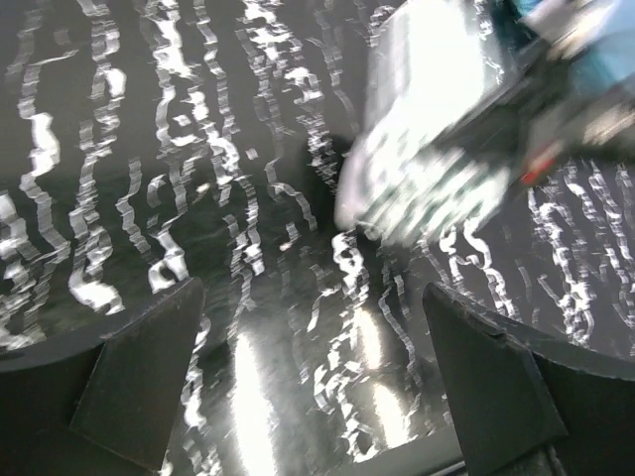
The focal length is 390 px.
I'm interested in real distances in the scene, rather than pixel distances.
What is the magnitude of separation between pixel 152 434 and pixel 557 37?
12.93 inches

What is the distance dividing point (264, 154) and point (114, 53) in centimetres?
16.0

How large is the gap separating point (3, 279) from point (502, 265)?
477mm

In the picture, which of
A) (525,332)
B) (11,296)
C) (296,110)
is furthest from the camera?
(296,110)

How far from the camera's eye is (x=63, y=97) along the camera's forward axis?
31.9 cm

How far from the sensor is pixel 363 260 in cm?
38.5

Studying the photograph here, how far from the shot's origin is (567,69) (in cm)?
26.1

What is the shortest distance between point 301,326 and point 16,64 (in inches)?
12.61

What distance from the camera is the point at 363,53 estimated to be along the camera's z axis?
46.3cm

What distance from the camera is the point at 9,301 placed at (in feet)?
0.882

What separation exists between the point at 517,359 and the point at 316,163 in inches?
13.11

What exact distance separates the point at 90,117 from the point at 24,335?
0.591 feet

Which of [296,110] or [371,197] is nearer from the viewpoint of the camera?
[371,197]

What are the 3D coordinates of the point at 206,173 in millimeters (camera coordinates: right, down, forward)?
(-101, -62, 349)

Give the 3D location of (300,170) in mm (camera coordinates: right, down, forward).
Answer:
(-19, -71, 386)

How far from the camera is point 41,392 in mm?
63

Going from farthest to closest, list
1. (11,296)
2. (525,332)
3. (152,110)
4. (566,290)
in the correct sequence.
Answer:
(566,290) > (152,110) > (11,296) > (525,332)

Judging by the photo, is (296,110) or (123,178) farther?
(296,110)

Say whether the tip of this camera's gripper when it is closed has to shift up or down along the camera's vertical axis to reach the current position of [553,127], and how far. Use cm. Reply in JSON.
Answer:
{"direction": "up", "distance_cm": 9.9}

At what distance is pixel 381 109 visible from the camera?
1.023 ft

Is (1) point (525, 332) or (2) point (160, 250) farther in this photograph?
(2) point (160, 250)

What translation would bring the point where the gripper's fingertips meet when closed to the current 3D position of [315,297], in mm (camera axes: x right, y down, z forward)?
(-2, 32, 206)

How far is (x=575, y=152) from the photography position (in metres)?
0.266

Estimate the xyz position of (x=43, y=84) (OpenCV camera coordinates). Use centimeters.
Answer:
(-22.8, -13.0, 31.6)

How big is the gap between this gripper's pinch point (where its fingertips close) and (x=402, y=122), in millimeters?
200

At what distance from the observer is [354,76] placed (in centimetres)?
44.7

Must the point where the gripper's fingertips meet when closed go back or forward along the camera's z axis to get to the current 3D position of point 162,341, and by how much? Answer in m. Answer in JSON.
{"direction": "back", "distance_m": 0.038}
